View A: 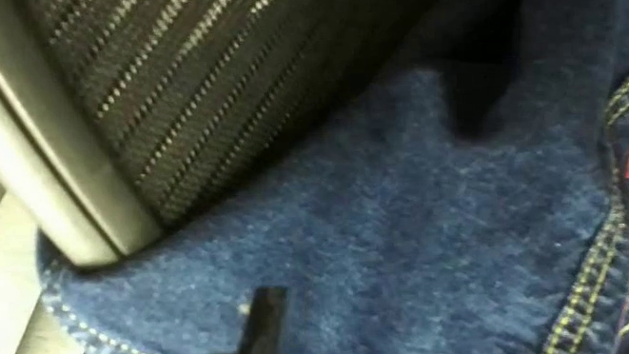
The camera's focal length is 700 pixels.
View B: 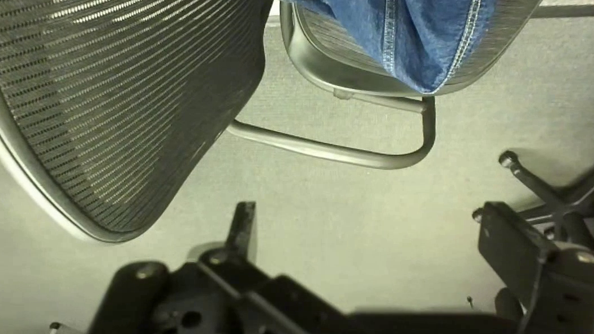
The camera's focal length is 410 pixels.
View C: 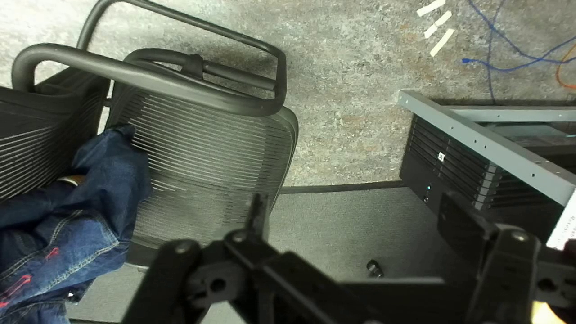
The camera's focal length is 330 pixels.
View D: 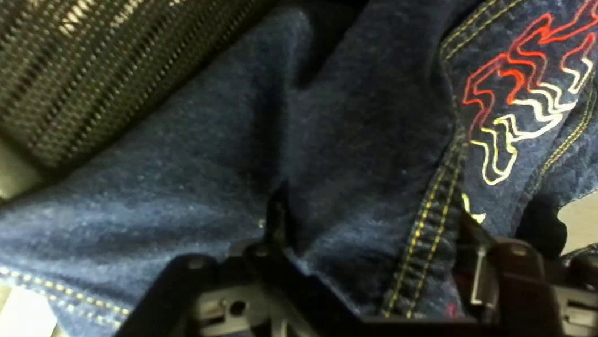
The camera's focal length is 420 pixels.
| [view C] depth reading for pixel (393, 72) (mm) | 1259 |
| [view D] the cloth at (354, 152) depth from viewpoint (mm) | 133 |
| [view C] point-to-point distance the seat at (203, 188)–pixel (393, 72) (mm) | 848 |
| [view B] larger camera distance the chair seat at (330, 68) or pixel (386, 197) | pixel (386, 197) |
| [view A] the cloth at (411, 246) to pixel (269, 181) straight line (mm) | 46 |
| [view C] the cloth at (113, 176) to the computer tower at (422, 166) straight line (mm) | 1109 |
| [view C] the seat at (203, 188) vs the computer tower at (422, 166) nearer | seat |
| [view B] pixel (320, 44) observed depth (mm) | 797 |
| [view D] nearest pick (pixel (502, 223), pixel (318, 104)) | pixel (318, 104) |
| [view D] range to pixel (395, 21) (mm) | 135 |
